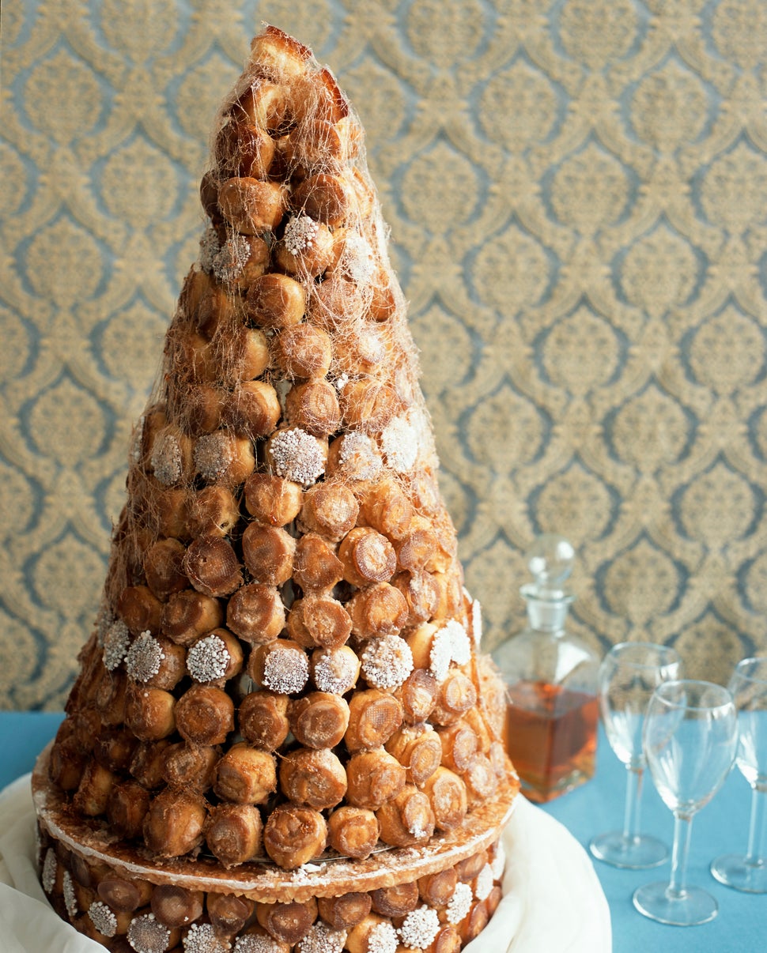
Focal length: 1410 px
what's the real distance the wine glass stem @ <679, 856> to the glass decanter @ <549, 683>
(Unit: metres)

about 0.24 meters

what's the real distance pixel <564, 235> to the wine glass base @ <675, 905>
(Unit: metres)

about 0.74 meters

what's the real distance pixel <376, 373> to the caramelized pastry @ <294, 835>
(Unit: metres)

about 0.30 meters

